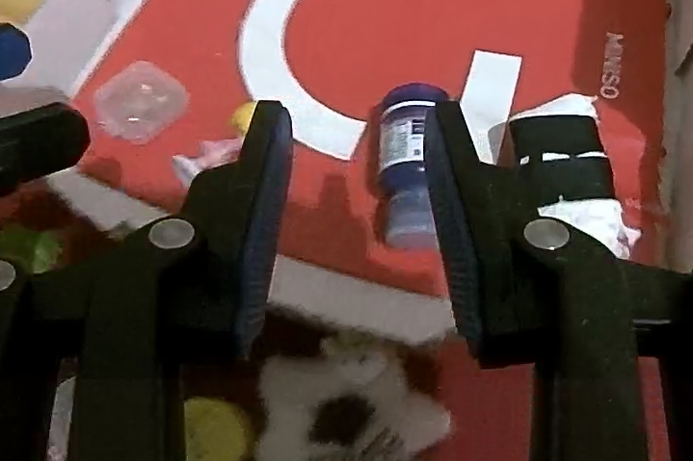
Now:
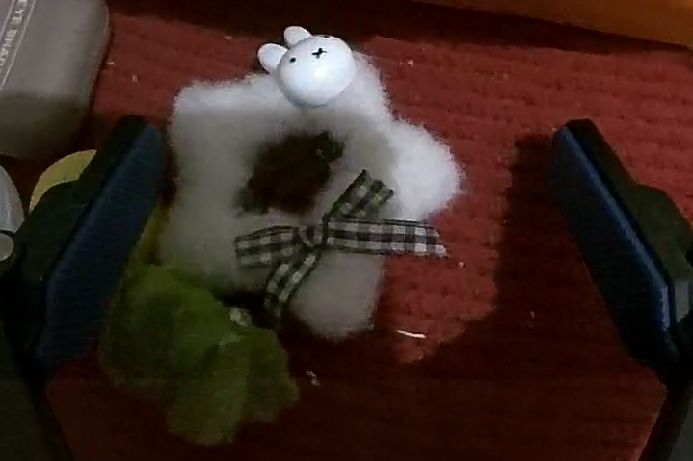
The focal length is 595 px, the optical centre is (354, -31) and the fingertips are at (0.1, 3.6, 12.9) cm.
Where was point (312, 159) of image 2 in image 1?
[355, 413]
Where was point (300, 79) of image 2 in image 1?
[347, 369]
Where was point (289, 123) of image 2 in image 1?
[340, 392]
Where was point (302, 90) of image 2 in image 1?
[349, 375]
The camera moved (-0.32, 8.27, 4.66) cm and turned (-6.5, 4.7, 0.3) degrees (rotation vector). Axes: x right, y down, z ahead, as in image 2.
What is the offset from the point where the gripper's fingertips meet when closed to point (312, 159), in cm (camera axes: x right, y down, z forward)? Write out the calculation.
In image 1: (355, 413)
Lens distortion: too large to triangulate
Depth by eye ≈ 11.4 cm
Right of the camera ≈ -0.8 cm
Down from the camera ≈ 3.8 cm
Offset = (right, down, depth) − fingertips = (-0.8, 3.8, 11.4) − (0.1, 3.6, 12.9) = (-0.9, 0.2, -1.5) cm
If I closed now, would that point be between the fingertips? yes
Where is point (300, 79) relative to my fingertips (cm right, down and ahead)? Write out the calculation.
In image 1: (347, 369)
Lens distortion: too large to triangulate
Depth by eye ≈ 11.7 cm
Right of the camera = (x − centre x) × depth ÷ focal length = (300 − 354) × 11.7 ÷ 595 = -1.1 cm
Down from the camera = (y − centre y) × depth ÷ focal length = (79 − (-31)) × 11.7 ÷ 595 = 2.2 cm
Offset = (right, down, depth) − fingertips = (-1.1, 2.2, 11.7) − (0.1, 3.6, 12.9) = (-1.2, -1.4, -1.2) cm
If I closed now, would that point be between the fingertips? maybe
